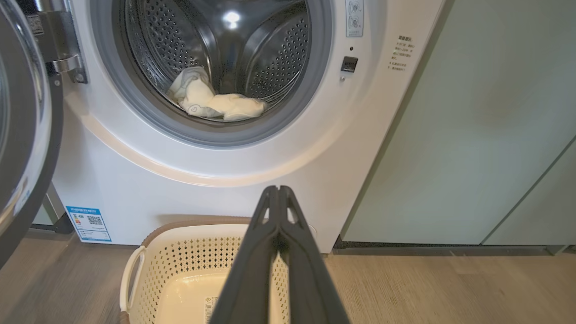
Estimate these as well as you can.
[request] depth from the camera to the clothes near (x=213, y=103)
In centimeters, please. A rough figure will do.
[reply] Looks like 46 centimeters.
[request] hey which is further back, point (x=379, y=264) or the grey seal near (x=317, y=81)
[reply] Looks like point (x=379, y=264).
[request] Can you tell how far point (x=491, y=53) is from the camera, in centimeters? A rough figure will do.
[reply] I'd estimate 37 centimeters.
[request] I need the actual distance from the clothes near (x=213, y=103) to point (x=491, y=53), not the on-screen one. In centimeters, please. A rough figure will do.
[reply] About 46 centimeters apart.
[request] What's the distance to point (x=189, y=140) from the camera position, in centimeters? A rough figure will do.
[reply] Around 43 centimeters.
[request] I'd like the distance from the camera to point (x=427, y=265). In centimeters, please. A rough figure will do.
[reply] Around 71 centimeters.
